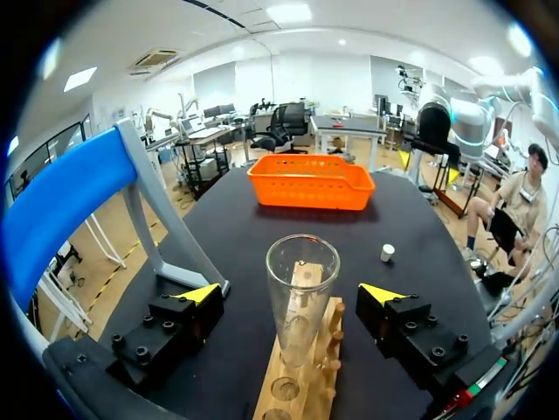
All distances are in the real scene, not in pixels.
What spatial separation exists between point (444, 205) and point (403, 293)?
94.49 inches

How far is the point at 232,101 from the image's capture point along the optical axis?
4545 mm

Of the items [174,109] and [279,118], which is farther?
[174,109]

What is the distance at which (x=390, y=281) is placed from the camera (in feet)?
0.859

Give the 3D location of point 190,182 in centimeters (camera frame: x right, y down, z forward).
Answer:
(-123.0, -45.8, 207.3)

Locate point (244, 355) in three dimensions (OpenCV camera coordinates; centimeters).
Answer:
(-5.5, 17.3, 18.4)

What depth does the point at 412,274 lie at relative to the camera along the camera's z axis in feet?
0.870

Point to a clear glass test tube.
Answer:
(301,289)

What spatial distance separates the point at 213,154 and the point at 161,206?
2.781m

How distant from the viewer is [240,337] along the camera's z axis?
0.205m

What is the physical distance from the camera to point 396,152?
3.498 m

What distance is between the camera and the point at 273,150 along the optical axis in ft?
6.365

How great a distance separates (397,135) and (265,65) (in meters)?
3.997

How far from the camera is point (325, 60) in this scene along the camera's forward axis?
3.460 m

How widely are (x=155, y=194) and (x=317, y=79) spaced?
17.158ft

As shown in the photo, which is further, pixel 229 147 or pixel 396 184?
pixel 229 147

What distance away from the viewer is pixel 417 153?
1.787 meters

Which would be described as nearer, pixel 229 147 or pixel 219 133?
pixel 219 133
